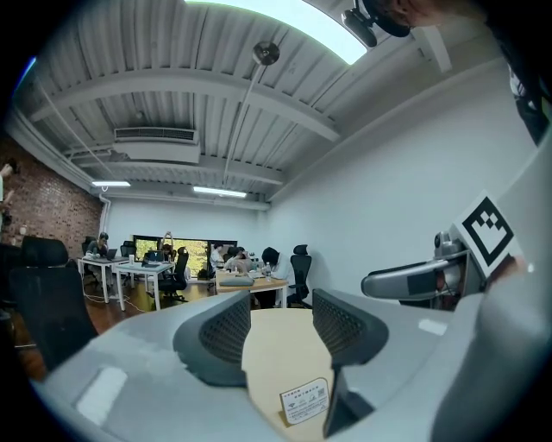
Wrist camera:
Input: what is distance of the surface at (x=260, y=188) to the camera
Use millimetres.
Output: 3795 mm
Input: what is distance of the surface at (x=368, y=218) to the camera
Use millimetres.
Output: 1305 mm
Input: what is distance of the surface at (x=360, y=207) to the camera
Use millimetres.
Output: 1394 mm
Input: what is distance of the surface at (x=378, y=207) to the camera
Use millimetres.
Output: 1204 mm
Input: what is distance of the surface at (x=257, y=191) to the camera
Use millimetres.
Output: 3974 mm
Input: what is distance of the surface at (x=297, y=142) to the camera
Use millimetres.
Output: 2021 mm
